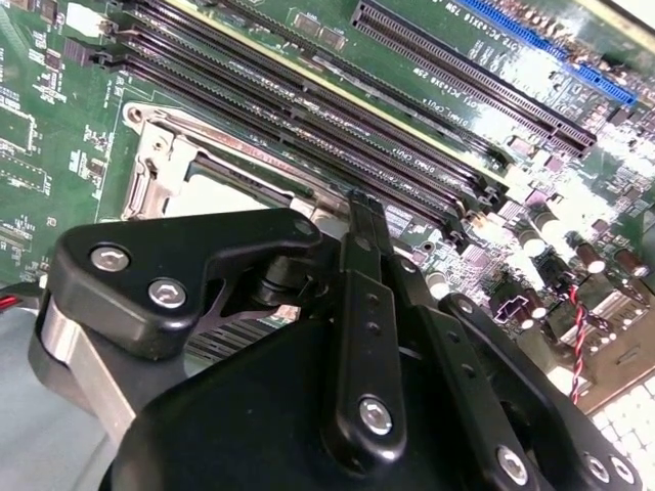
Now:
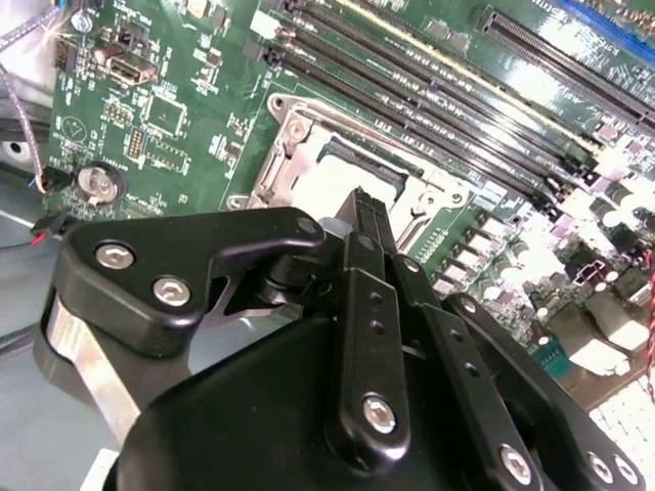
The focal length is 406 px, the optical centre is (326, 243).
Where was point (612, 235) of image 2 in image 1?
[539, 265]
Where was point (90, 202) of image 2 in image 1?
out of view
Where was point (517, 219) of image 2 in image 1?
[429, 246]
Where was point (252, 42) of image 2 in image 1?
[72, 42]
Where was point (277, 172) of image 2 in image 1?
[145, 193]
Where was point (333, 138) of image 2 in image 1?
[200, 154]
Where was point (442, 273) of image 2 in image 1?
hidden
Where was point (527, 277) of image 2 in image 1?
hidden
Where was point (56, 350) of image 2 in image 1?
on the gripper
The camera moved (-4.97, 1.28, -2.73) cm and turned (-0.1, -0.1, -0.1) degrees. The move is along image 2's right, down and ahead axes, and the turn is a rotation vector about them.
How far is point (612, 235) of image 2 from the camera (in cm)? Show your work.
Same point in image 1: (539, 265)
Lens distortion: small
Without the rotation = (539, 265) rotated by (0.1, 0.1, 0.1) degrees = (540, 265)
Shift in x = 540 - 612 = -72 px
Pixels from centre = 540 - 326 = 214 px
Depth = (focal length * move right - pixels from centre * move ahead) / shift = (406 * (-4.97) - 214 * (-2.73)) / (-72) = (-2017.82 - (-584.22)) / (-72) = -1433.6 / (-72) = 19.9 cm
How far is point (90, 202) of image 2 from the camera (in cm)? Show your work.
Same point in image 1: out of view, so can't triangulate
Depth by eye: about 20.7 cm
